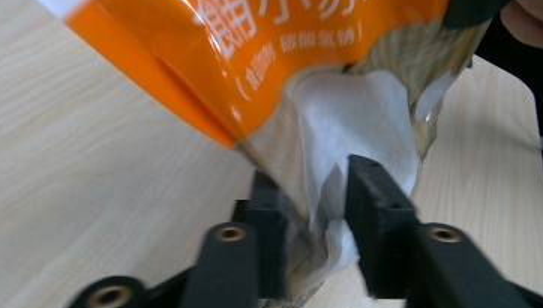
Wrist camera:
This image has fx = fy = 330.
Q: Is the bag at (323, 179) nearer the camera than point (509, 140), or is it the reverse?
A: The bag at (323, 179) sits closer.
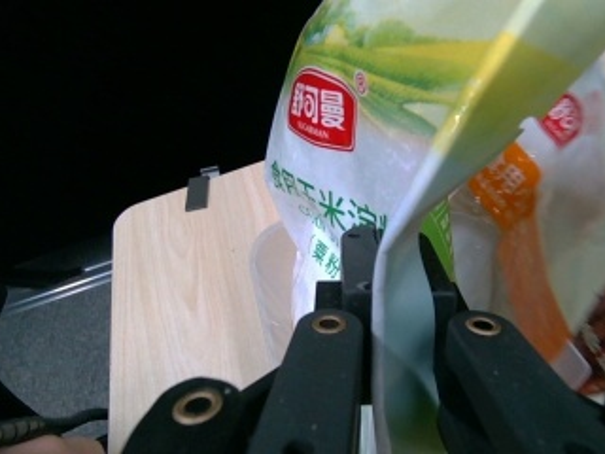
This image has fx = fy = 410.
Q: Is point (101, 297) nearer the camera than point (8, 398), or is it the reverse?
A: Point (8, 398) sits closer.
